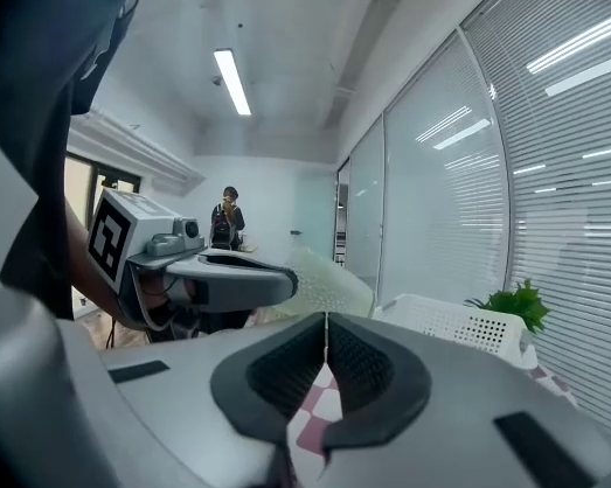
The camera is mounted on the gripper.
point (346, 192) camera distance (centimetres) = 320.9
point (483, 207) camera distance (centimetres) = 53.3
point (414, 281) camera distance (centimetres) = 104.5
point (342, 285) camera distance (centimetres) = 16.8
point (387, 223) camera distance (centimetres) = 143.2
